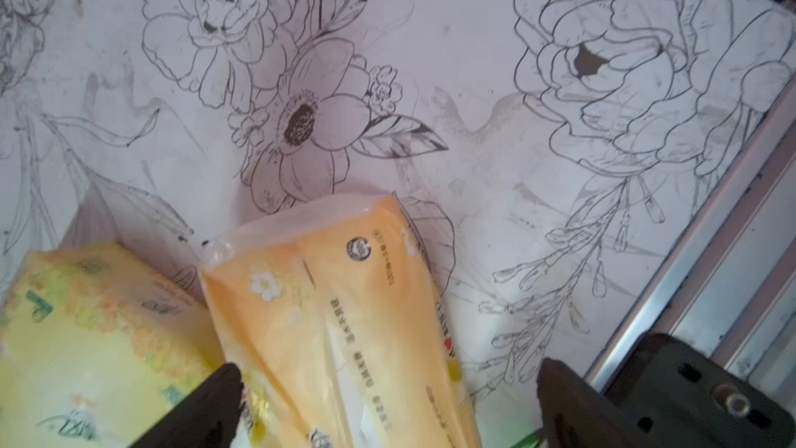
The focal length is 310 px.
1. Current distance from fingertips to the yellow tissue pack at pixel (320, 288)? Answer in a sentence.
Distance from the claw tips to the yellow tissue pack at pixel (320, 288) is estimated at 5.8 cm.
